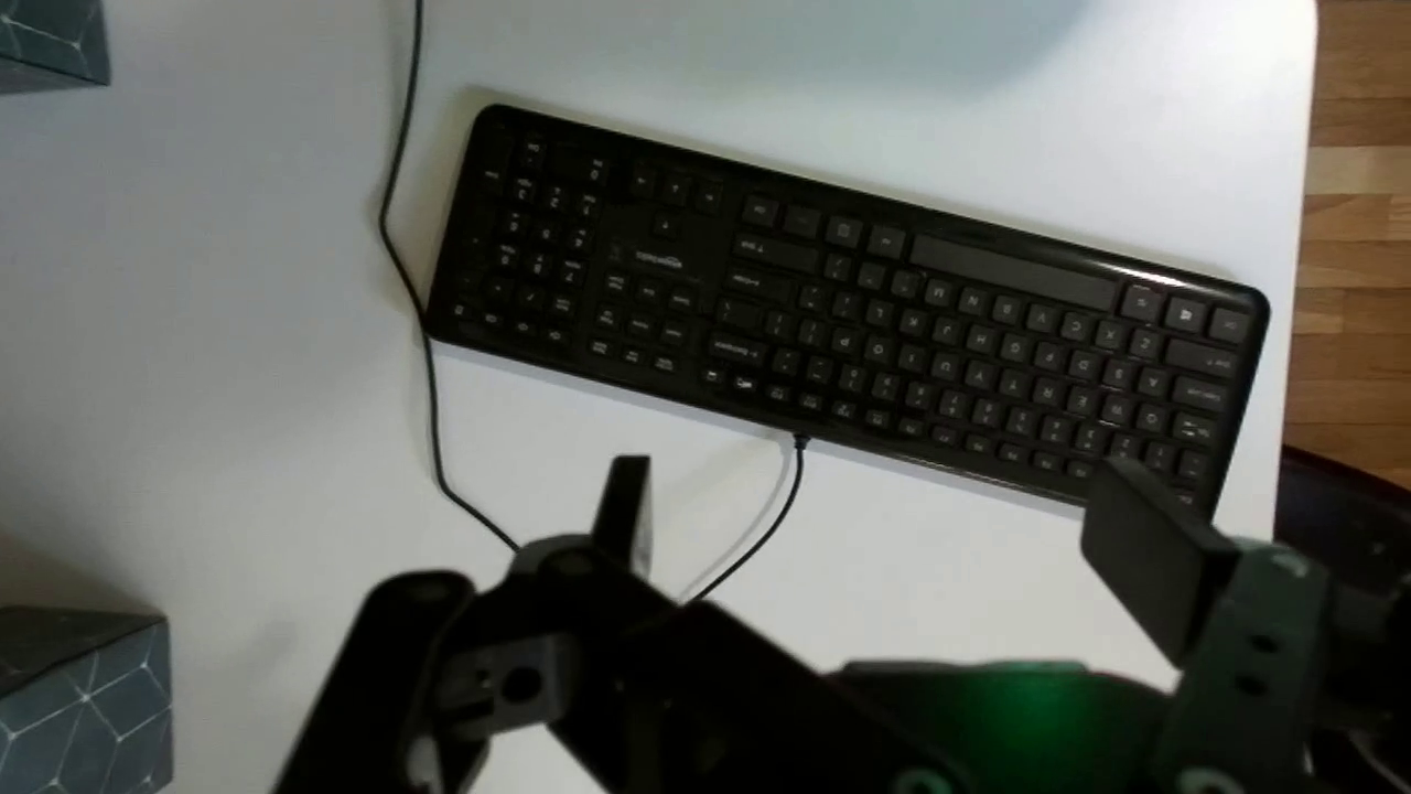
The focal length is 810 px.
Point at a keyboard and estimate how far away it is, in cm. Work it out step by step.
Location: (997, 354)
Endpoints: (449, 219), (1241, 414)
Apparent size = sqrt((1241 - 449)^2 + (414 - 219)^2) = 816 px
Actual size ≈ 44.9 cm
Distance from the camera = focal length * actual size / apparent size = 810 * 44.9 / 816 = 44.6 cm
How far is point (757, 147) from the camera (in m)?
0.46
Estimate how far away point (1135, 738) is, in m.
0.09
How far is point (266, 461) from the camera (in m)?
0.50
